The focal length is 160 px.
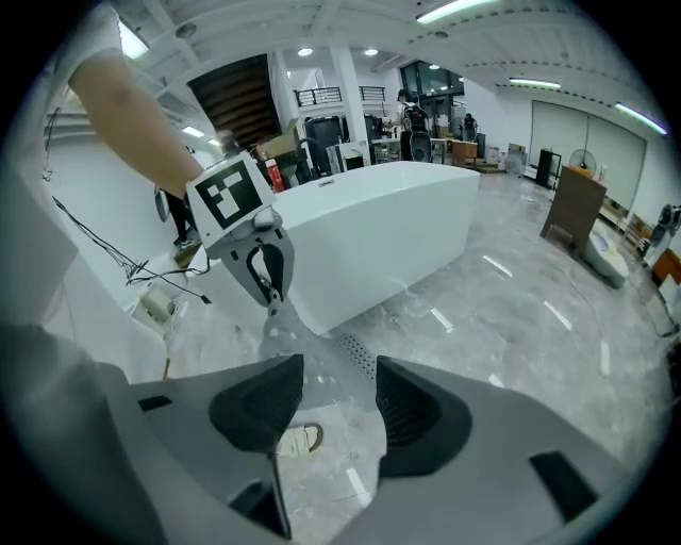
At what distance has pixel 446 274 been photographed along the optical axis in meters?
0.97

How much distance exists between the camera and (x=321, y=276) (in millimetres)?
603

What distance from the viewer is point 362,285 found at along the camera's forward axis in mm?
739

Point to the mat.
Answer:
(318,347)

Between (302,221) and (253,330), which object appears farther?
(253,330)

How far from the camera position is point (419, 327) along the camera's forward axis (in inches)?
29.52

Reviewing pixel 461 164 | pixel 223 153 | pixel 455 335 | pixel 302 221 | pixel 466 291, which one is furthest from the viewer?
pixel 461 164

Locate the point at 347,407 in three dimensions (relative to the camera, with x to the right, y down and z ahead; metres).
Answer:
(0.027, 0.536, 0.550)

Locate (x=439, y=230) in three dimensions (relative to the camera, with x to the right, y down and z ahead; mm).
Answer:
(534, -249, 765)

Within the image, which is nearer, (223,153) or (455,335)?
(455,335)

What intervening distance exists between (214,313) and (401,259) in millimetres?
1388

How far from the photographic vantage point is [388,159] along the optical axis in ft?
9.46

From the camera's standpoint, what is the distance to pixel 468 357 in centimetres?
58.3

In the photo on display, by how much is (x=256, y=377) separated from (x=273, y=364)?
1.8 centimetres

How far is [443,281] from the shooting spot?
3.042 ft

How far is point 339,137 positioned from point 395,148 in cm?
116.5

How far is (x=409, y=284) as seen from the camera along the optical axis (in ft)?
3.04

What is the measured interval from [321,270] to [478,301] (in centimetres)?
91.5
